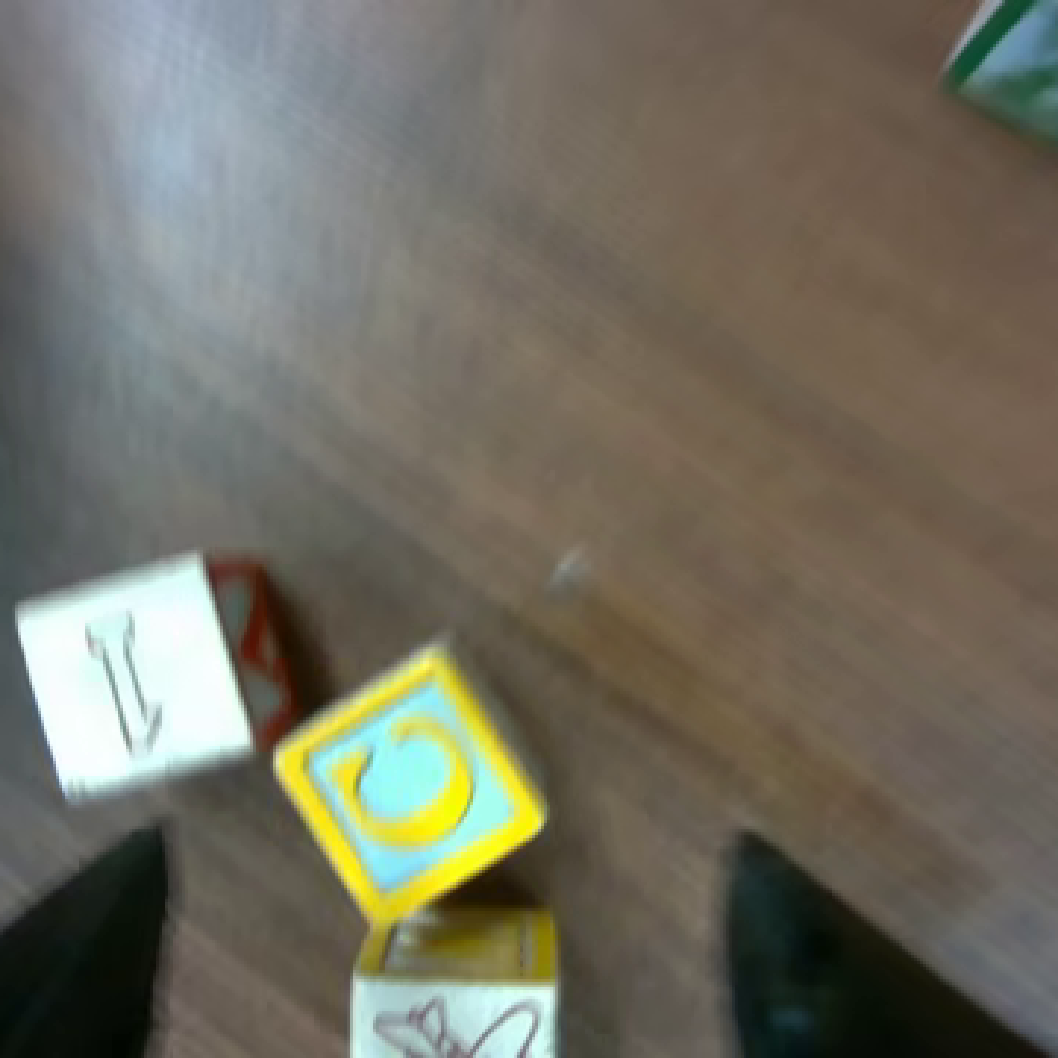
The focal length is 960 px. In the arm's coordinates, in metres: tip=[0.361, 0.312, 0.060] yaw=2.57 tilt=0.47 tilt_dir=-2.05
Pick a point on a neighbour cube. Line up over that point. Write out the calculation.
Neighbour cube: pixel (459, 968)
Where the gripper would land: (459, 788)
Gap right in the picture ≈ 0.001 m
Gap up in the picture ≈ -0.027 m
Picture right, in the arm's axes = (cos(yaw), sin(yaw)) = (cos(2.57), sin(2.57)) = (-0.841, 0.541)
Picture up, in the arm's axes = (-sin(yaw), cos(yaw)) = (-0.541, -0.841)
Move = gap right × picture right + gap up × picture up = 0.001 × (-0.841, 0.541) + (-0.027) × (-0.541, -0.841) = (0.014, 0.023) m
New position = tip + move = (0.361, 0.312) + (0.014, 0.023) = (0.375, 0.335) m
Length of the move = √(0.014² + 0.023²) = 0.027 m
Lined up already (within 0.02 m)? 0.027 ≥ 0.02, so no
